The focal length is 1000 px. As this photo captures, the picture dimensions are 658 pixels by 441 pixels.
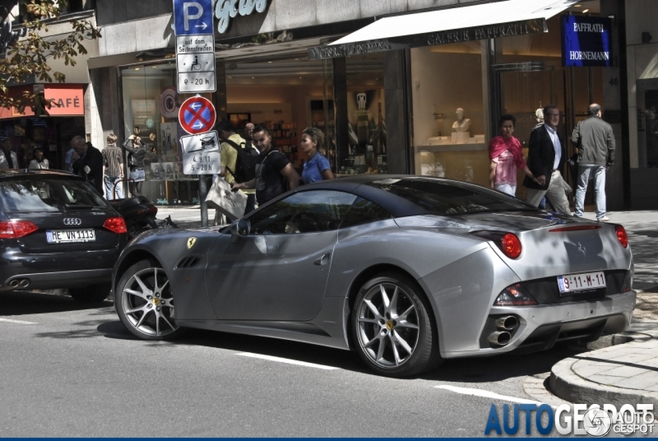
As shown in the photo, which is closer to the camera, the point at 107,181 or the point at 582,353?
the point at 582,353

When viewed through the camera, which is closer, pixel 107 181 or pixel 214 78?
pixel 214 78

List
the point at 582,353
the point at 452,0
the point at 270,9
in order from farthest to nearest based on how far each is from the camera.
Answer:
1. the point at 270,9
2. the point at 452,0
3. the point at 582,353

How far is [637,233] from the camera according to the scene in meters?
14.2

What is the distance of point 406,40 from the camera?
16562 millimetres

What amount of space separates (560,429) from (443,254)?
1.54 metres

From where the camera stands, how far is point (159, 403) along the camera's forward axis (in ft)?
21.3

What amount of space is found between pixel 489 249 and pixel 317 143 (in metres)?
4.92

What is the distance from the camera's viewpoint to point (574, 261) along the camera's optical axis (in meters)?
6.81

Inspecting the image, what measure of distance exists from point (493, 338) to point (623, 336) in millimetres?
1640

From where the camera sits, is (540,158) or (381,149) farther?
(381,149)

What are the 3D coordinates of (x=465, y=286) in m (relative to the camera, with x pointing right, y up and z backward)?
(0.90, -0.44, -6.57)

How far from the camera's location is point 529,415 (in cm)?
587

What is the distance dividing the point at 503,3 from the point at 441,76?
3048 mm

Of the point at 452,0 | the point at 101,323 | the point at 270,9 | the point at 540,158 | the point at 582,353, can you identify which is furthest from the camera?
the point at 270,9

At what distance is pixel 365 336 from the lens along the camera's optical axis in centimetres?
720

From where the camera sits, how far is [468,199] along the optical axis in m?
7.64

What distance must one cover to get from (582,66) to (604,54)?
43 centimetres

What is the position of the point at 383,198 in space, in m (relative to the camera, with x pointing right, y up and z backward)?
(0.41, 0.17, -7.45)

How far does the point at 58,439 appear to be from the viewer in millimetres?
5664

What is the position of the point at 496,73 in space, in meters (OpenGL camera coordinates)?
(3.18, 2.78, -18.89)

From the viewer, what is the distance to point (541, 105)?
747 inches

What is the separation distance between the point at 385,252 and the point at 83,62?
2256 cm
